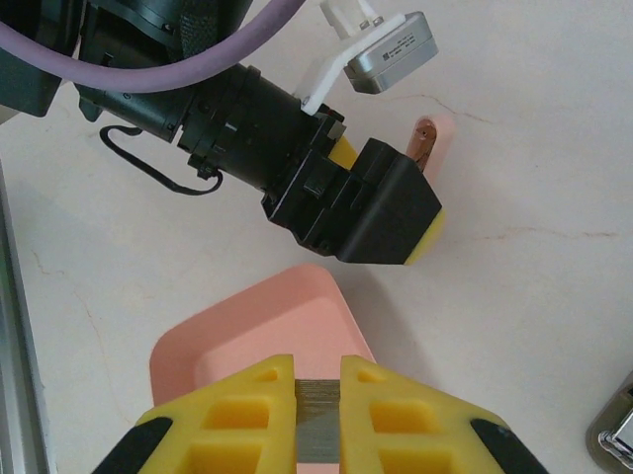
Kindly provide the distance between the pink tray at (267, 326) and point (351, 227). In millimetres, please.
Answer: 118mm
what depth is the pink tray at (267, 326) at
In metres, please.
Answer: 0.273m
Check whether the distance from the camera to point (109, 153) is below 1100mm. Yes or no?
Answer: yes
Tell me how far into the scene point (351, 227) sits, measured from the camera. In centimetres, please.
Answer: 19.1cm
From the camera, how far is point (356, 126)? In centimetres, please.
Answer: 35.7cm
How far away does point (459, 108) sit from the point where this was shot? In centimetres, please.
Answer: 33.7cm
